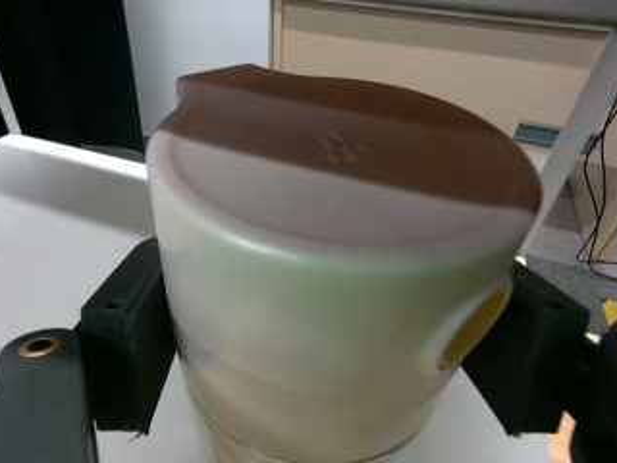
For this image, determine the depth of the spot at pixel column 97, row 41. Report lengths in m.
Roughly 1.5 m.
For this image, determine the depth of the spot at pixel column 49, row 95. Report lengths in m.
Roughly 1.4 m.
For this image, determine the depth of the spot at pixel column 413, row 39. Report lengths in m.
Roughly 1.3 m.
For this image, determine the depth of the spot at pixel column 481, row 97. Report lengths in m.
Roughly 1.3 m.
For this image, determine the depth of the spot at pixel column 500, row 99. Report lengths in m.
Roughly 1.3 m.
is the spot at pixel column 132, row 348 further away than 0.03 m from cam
Yes
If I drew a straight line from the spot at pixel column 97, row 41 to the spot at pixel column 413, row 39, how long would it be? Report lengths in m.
They're about 1.1 m apart.
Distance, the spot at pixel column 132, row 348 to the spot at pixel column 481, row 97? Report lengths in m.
Best guess: 1.4 m.
